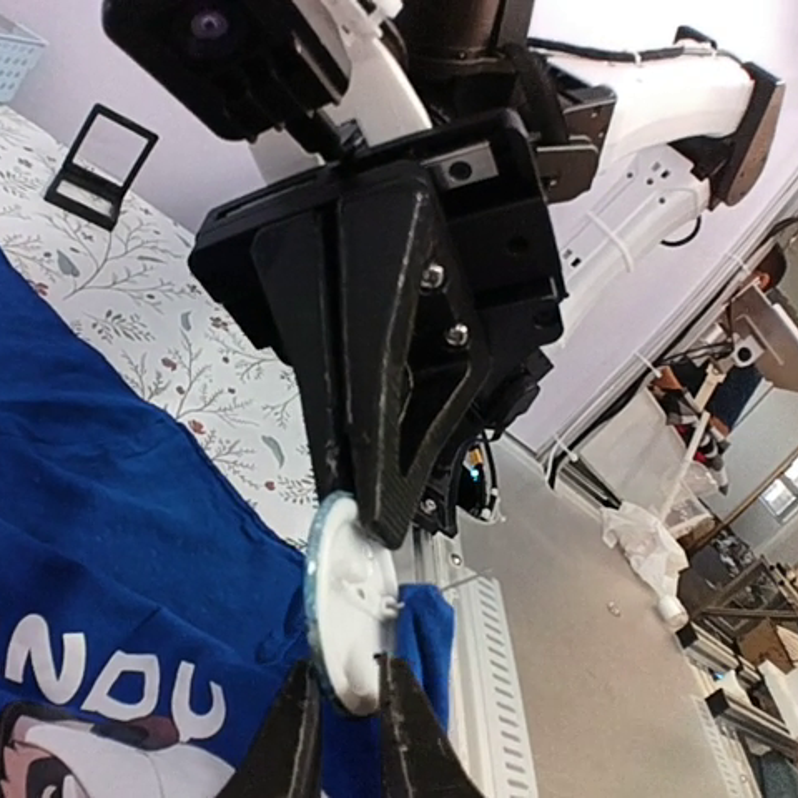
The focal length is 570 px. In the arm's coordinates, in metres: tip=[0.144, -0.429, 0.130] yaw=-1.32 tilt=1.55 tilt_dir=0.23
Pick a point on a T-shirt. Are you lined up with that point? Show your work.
T-shirt: at (49, 577)
Where the gripper would land if lowered straight down: (350, 677)
Gap right in the picture ~ -0.055 m
Gap up in the picture ~ 0.064 m
Picture right, in the arm's axes = (cos(yaw), sin(yaw)) = (cos(-1.32), sin(-1.32)) = (0.248, -0.969)
Picture up, in the arm's axes = (-sin(yaw), cos(yaw)) = (0.969, 0.248)
Move = gap right * picture right + gap up * picture up = -0.055 * (0.248, -0.969) + 0.064 * (0.969, 0.248) = (0.048, 0.069) m
Goal = tip + move = (0.144, -0.429) + (0.048, 0.069) = (0.192, -0.360) m
Distance to move = sqrt(0.048**2 + 0.069**2) = 0.084 m
Lined up (within 0.02 m)? 0.084 >= 0.02, so no
